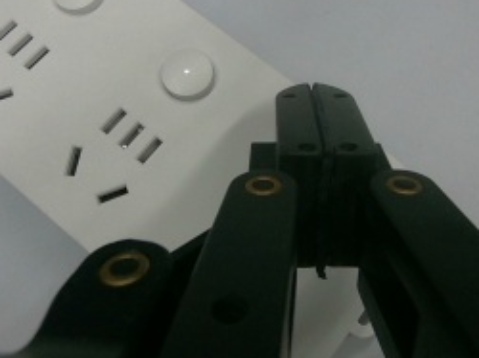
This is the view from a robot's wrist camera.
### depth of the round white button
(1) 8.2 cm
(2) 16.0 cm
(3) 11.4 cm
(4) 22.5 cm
3

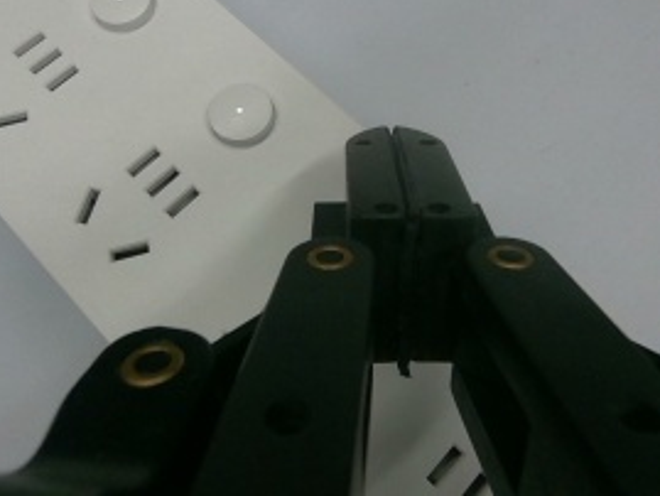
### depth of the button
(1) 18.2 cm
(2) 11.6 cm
2

